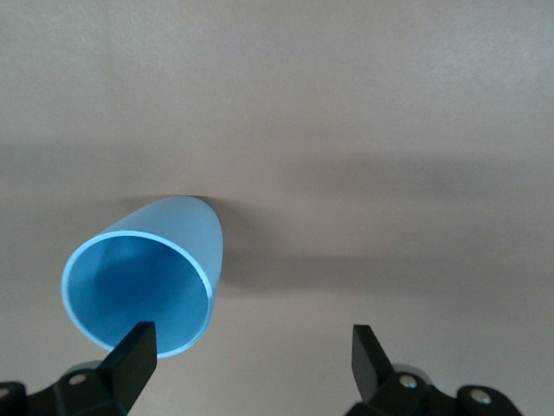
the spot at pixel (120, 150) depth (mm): 253
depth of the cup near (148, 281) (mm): 239
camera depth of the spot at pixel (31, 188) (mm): 262
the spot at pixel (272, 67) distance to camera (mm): 236
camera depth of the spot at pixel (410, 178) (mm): 261
